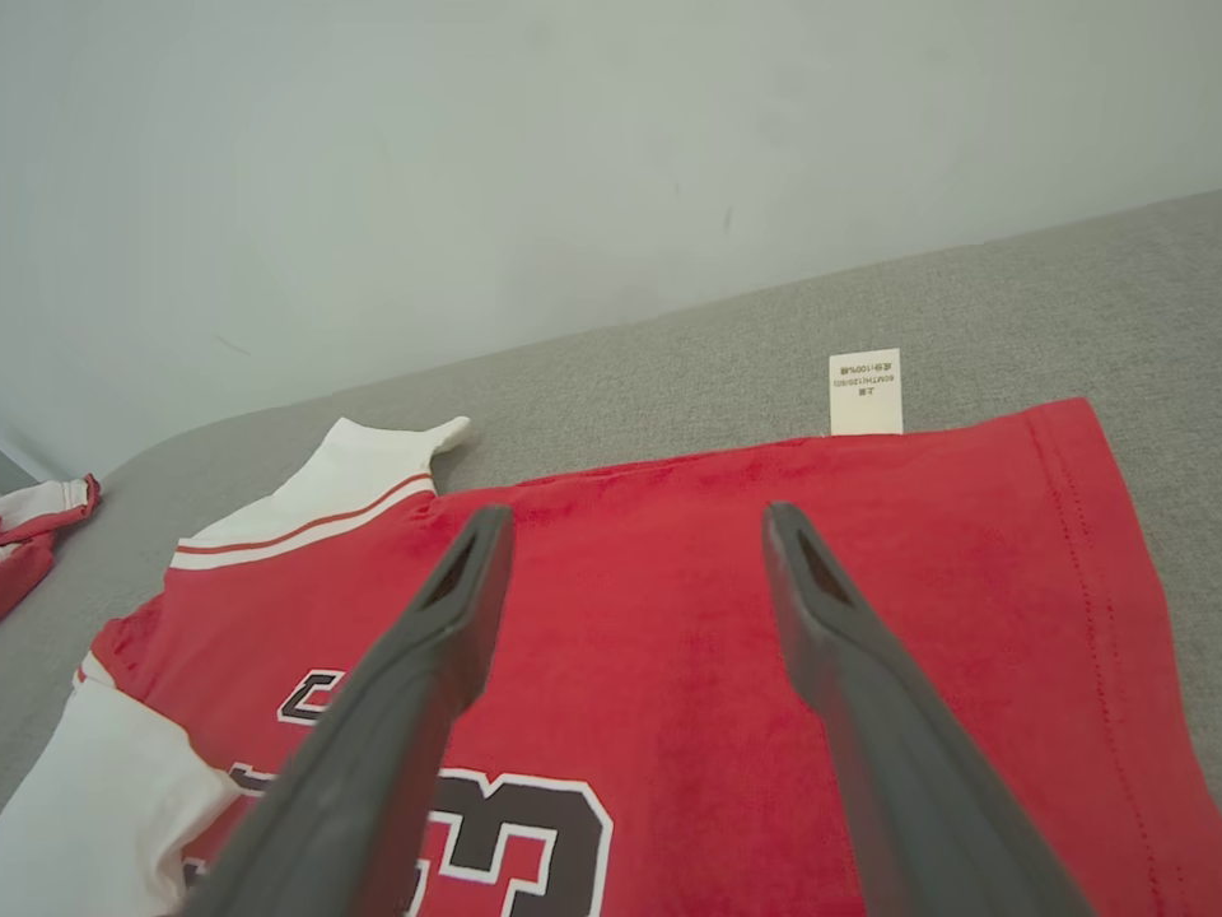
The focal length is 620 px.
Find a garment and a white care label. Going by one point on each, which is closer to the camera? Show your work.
Garment: pixel (638, 794), depth: about 16.8 cm
White care label: pixel (864, 373), depth: about 22.7 cm
Depths: 16.8 < 22.7
Answer: garment
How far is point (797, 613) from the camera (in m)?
0.084
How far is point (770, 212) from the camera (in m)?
0.487
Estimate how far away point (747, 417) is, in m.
0.272
